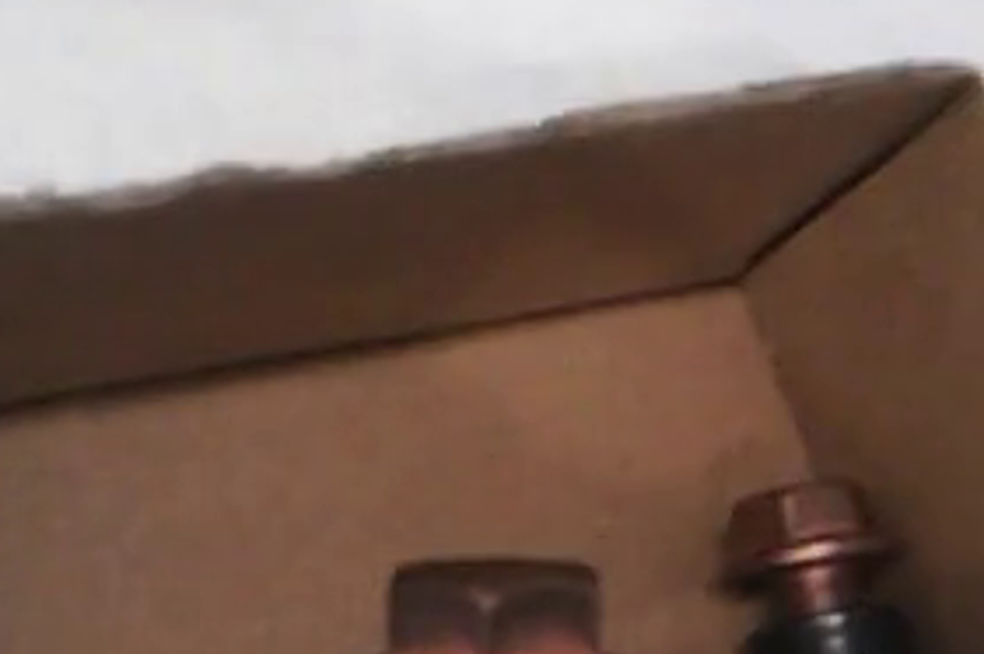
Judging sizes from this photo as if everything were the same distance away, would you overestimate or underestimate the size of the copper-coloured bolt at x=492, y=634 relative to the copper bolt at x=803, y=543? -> overestimate
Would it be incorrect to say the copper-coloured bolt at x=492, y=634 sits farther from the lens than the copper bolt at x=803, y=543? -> yes
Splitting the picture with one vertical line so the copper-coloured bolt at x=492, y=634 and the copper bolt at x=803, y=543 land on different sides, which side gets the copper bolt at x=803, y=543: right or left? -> right
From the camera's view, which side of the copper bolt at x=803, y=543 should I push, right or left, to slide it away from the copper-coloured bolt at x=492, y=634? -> left
